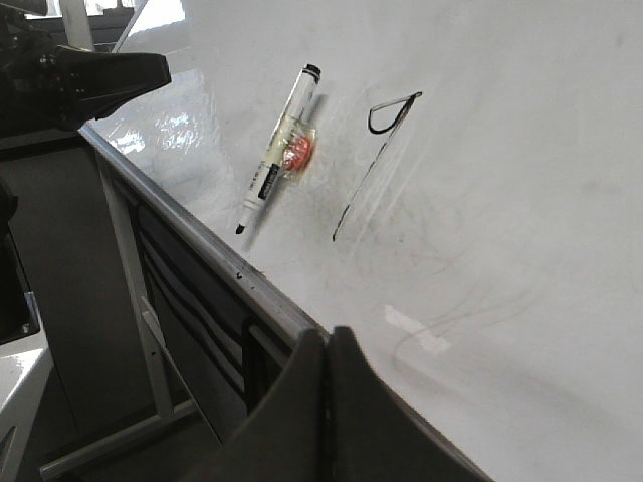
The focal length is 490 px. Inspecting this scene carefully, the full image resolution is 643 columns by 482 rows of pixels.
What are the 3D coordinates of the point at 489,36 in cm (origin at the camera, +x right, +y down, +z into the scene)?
(9.8, -11.6, 29.7)

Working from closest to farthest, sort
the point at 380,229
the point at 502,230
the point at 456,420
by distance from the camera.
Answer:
the point at 456,420 < the point at 502,230 < the point at 380,229

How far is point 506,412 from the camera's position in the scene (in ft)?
0.68

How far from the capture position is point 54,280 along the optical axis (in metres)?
1.04

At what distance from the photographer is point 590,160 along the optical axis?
22.6cm

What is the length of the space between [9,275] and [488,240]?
1.392 feet

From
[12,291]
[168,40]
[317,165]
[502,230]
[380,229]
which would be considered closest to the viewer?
[502,230]

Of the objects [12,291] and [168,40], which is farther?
[168,40]

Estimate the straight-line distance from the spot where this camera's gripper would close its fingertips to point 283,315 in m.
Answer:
0.20

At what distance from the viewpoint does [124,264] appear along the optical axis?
108.0cm

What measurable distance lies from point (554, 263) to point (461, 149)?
88 mm

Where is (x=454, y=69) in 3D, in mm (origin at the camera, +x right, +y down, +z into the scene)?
(80, -99, 306)

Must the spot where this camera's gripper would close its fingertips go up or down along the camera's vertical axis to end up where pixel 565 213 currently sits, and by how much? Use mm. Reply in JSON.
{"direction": "up", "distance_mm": 40}

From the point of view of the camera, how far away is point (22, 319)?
1.541 feet

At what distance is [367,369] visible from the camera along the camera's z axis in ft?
0.29

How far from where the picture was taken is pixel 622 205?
0.689 ft

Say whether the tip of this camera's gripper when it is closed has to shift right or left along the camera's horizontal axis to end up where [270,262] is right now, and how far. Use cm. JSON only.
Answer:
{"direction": "left", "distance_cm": 4.0}

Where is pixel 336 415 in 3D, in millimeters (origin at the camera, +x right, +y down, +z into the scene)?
(2, 30, 80)

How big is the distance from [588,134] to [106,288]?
107.3 cm

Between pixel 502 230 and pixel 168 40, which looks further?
pixel 168 40

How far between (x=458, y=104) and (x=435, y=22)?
0.256ft

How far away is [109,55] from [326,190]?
0.19 m

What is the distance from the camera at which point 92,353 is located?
113.8cm

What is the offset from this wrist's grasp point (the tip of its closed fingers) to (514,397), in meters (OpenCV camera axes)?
(0.079, 0.038, 0.091)

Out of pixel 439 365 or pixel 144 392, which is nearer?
pixel 439 365

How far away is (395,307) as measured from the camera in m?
0.27

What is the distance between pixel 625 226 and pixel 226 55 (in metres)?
0.46
